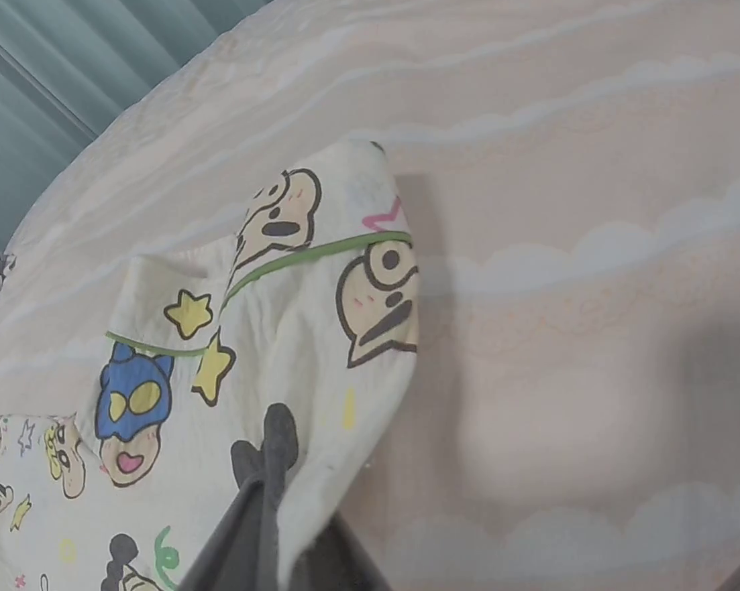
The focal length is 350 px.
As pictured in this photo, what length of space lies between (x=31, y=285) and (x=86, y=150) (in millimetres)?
913

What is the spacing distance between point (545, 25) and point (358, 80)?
11.9 cm

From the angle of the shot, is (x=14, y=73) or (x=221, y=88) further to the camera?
(x=14, y=73)

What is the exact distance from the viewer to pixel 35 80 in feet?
2.771

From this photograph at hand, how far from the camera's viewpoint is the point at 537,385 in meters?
0.085

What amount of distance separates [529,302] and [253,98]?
28.4 cm

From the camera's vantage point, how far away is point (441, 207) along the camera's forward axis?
0.124 metres

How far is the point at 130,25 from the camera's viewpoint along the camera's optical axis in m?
0.832

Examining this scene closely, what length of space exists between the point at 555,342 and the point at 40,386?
302 mm

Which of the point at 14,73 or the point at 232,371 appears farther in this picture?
the point at 14,73

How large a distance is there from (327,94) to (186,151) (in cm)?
16.3

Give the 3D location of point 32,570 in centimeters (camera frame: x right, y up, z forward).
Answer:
(-15.5, -14.4, 8.9)

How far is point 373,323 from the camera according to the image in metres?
0.083

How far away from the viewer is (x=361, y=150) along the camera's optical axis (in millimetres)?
99

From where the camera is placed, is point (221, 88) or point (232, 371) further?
point (221, 88)

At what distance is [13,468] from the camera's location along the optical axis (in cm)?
12.7

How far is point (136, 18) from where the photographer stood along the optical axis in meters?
0.821

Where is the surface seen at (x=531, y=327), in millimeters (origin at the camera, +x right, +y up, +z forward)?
(44, -9, 93)

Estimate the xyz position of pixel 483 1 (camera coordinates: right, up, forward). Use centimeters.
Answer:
(9.6, 20.8, 20.7)

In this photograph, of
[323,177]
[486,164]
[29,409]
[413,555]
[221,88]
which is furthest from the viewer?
[221,88]

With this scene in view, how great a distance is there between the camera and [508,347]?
92 mm

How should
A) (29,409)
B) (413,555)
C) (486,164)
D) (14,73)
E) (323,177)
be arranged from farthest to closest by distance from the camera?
(14,73)
(29,409)
(486,164)
(323,177)
(413,555)

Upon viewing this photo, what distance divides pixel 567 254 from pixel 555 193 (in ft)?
0.081
